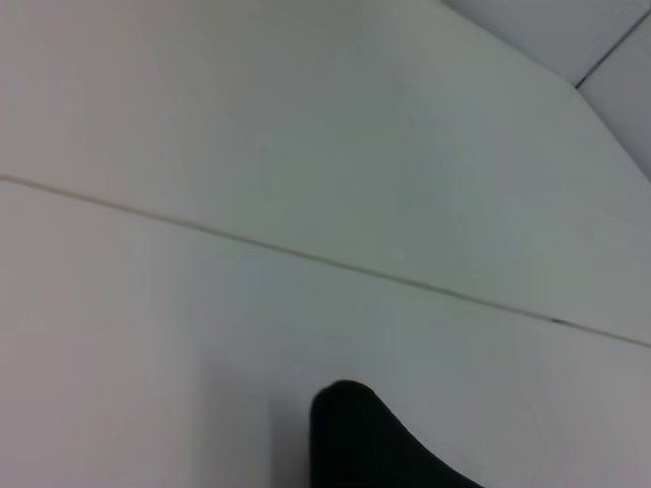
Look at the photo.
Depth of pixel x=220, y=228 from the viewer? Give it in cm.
Depth: 29.8 cm.

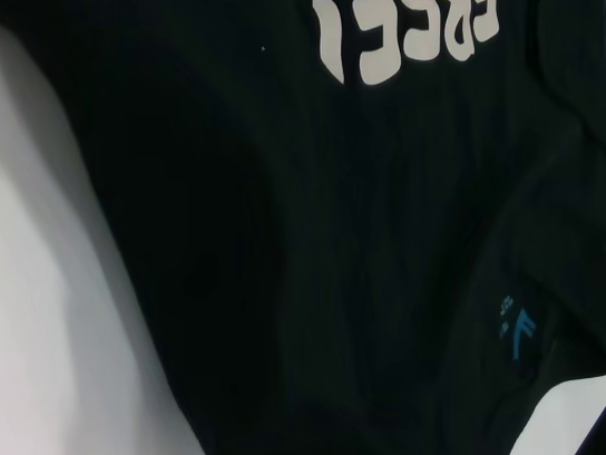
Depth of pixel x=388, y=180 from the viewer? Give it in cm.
Depth: 26.6 cm.

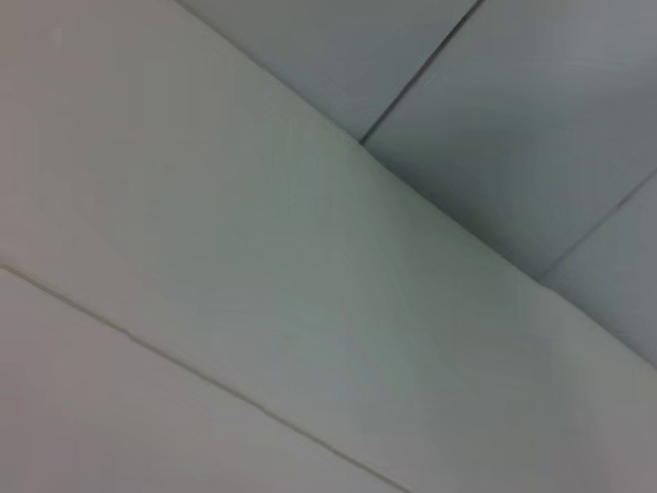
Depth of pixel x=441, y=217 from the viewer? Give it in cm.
Depth: 84.4 cm.

